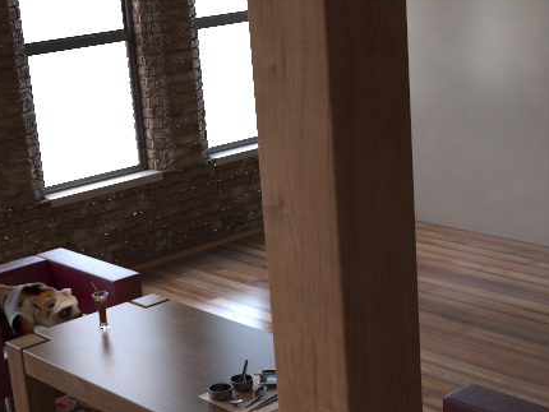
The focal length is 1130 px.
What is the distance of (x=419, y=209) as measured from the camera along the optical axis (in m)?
9.09

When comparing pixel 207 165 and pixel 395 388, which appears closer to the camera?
pixel 395 388

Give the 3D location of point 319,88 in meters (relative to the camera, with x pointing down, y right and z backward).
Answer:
(-0.29, 0.11, -2.79)

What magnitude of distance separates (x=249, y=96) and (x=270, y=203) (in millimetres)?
6129

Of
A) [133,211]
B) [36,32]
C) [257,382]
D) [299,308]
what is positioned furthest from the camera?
[133,211]

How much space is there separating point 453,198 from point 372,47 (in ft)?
19.9

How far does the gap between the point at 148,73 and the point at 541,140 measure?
2.87m

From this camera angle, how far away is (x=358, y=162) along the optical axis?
9.40 feet

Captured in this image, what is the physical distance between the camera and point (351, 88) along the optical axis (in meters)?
2.81

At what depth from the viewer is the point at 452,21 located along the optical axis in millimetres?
8414

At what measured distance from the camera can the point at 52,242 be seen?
7.86m

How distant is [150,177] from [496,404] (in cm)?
447

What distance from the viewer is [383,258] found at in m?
2.98

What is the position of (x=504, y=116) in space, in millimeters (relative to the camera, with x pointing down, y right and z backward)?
(-646, 1669, -8246)

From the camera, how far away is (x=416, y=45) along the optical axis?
873cm

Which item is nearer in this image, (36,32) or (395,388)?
(395,388)

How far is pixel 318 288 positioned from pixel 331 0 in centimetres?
75

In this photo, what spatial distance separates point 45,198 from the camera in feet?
25.8

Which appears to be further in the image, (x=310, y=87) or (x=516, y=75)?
(x=516, y=75)

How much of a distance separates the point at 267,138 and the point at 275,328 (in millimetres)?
542

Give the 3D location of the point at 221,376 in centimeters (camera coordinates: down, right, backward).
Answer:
(75, -23, -491)

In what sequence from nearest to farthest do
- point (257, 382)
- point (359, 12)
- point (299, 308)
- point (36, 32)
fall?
point (359, 12)
point (299, 308)
point (257, 382)
point (36, 32)

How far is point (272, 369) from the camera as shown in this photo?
495 cm
